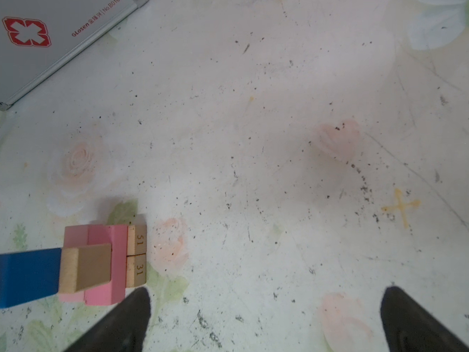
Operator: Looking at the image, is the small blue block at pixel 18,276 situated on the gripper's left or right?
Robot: Left!
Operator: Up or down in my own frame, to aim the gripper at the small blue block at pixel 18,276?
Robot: Move the gripper down.
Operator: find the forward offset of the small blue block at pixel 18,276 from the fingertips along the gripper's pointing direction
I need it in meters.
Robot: 0.045 m ahead.
